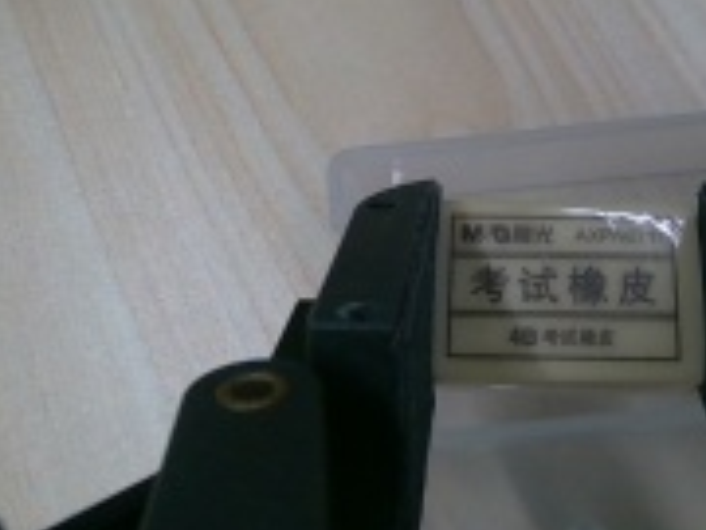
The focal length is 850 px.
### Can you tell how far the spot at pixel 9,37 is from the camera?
16.8 cm

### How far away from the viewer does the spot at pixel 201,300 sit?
14.7 cm

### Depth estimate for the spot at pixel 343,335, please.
7.0 cm

